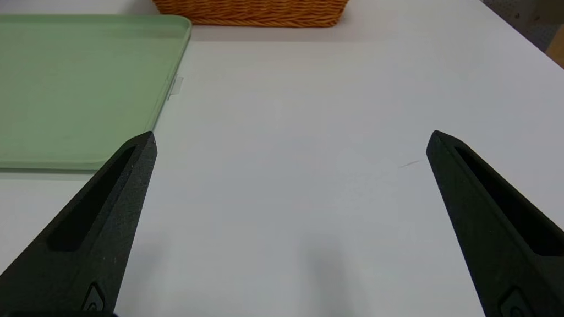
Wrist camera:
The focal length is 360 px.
If I'm looking through this camera, how far away is point (455, 119) (cm)? Tell me briefly. Answer: The camera is 32.3 cm from point (455, 119).
Of point (121, 29) and point (202, 113), which lies nearer to the camera? Tell me briefly. Answer: Going with point (202, 113).
What's the camera depth reading for point (153, 219) (cm)? Tell me briefly. Answer: Around 22.8 cm.
